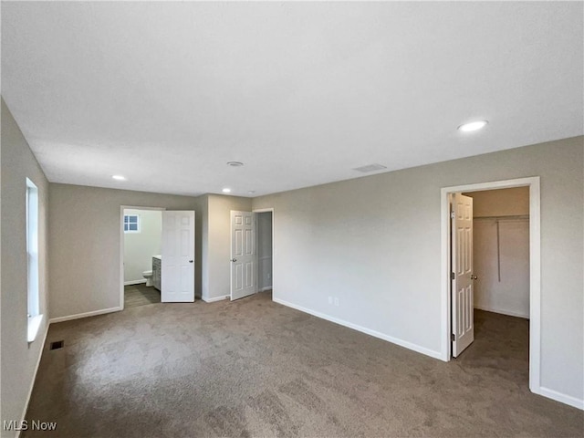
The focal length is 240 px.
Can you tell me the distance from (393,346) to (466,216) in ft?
6.83

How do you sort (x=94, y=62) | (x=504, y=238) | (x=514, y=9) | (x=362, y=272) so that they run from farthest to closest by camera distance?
(x=504, y=238), (x=362, y=272), (x=94, y=62), (x=514, y=9)

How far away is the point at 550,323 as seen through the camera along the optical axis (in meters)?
2.29

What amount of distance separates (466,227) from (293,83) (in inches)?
131

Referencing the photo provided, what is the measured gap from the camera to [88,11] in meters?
0.89

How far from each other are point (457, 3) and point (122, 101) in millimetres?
1802

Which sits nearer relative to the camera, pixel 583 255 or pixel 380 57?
pixel 380 57

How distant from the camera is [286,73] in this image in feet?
4.13

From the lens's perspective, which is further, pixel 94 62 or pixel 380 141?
pixel 380 141

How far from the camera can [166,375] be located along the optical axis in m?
2.67

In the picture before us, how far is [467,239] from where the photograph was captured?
3424 mm

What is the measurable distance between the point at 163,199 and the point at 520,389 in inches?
253

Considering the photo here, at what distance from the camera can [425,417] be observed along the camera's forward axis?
6.82 feet

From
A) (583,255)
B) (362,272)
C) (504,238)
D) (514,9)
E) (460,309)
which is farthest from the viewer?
(504,238)

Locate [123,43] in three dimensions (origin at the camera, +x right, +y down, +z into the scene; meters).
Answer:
(-0.73, -0.76, 1.05)

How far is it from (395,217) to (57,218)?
18.5ft

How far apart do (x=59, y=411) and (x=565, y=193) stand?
4970mm

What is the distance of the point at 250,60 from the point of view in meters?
1.16

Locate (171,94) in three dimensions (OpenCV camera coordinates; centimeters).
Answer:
(-73, -75, 145)

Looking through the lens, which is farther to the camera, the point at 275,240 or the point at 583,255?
the point at 275,240

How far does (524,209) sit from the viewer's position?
14.5 ft

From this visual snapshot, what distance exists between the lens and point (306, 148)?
2441mm

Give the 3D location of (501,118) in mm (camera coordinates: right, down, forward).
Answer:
(1556, -749, 1795)
